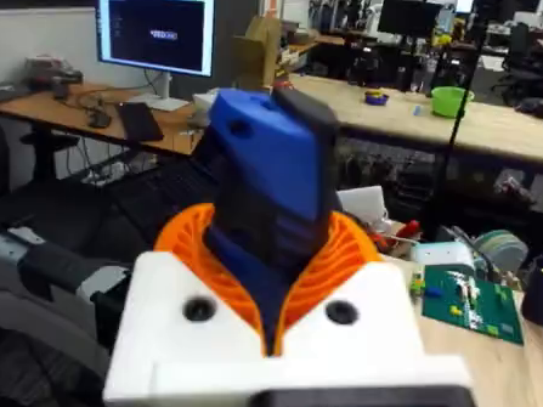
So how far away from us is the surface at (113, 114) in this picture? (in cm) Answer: 189
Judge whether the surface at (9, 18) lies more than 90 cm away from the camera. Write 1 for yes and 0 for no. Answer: 1
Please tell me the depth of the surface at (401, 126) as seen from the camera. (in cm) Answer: 221
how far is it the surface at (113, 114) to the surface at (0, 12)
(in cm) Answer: 90
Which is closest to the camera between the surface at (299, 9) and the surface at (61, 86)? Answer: surface at (61, 86)
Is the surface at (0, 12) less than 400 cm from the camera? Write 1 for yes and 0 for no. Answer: 1
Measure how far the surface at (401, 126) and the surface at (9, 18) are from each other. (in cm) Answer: 205
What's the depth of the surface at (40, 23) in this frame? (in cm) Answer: 235
